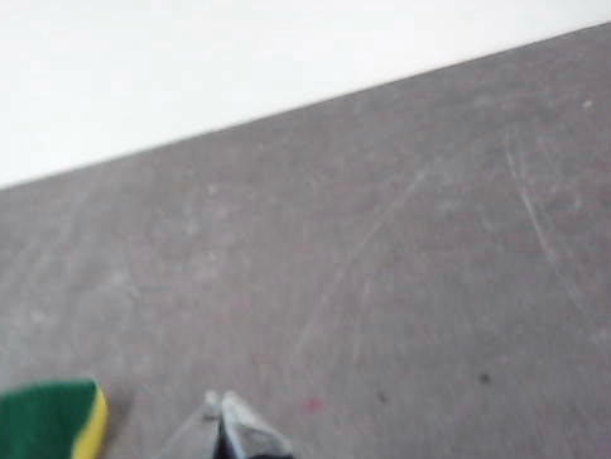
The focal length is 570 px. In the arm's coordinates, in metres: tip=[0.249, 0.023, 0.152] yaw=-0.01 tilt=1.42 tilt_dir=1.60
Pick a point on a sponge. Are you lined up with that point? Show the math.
Sponge: pixel (48, 426)
Where the gripper would land, going straight down: below the picture
Offset right in the picture: about -0.125 m
Offset up in the picture: about 0.140 m
Picture right, in the arm's axes = (cos(yaw), sin(yaw)) = (cos(-0.01), sin(-0.01)) = (1.000, -0.010)
Picture up, in the arm's axes = (-sin(yaw), cos(yaw)) = (0.010, 1.000)
Move = offset right * picture right + offset up * picture up = -0.125 * (1.000, -0.010) + 0.140 * (0.010, 1.000) = (-0.124, 0.141) m
Goal = tip + move = (0.249, 0.023) + (-0.124, 0.141) = (0.125, 0.164) m
Distance to move = sqrt((-0.124)^2 + 0.141^2) = 0.188 m
Lined up (within 0.02 m)? 0.188 >= 0.02, so no
